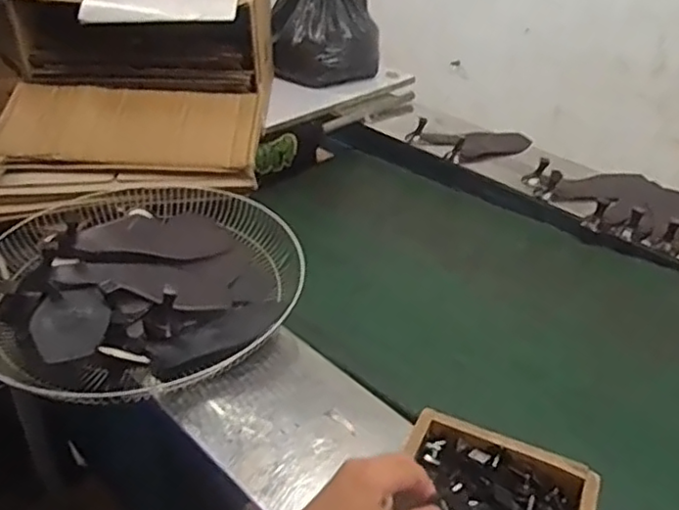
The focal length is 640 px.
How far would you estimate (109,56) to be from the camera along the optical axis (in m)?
1.244

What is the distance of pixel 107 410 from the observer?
1.597 meters

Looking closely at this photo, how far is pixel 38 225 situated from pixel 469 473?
2.363ft

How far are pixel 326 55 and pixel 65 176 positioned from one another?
28.28 inches

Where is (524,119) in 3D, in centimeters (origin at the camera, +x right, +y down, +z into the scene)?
(61.9, -45.2, 212.2)

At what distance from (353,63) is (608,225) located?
0.738 meters

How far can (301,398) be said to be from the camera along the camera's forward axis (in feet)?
2.537

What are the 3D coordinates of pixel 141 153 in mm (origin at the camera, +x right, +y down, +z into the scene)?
(-342, -176, 1088)

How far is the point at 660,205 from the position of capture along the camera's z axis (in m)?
1.182

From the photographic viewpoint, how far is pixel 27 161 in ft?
3.501

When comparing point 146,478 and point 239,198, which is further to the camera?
point 146,478

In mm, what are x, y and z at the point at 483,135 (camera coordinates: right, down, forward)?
(311, -258, 1369)

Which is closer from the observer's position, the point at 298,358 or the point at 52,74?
the point at 298,358

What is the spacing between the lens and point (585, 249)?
42.57 inches

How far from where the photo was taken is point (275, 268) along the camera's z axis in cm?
93.1

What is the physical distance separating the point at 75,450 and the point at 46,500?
0.130 meters

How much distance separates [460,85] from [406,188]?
1088 millimetres

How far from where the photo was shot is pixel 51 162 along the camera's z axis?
3.475 ft

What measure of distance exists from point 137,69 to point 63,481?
1.005 m

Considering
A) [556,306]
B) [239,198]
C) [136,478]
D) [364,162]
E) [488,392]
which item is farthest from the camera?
[136,478]

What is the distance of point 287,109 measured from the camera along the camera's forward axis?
4.837 feet

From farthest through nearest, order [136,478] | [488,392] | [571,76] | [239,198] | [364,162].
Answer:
[571,76], [136,478], [364,162], [239,198], [488,392]

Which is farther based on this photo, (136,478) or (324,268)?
(136,478)
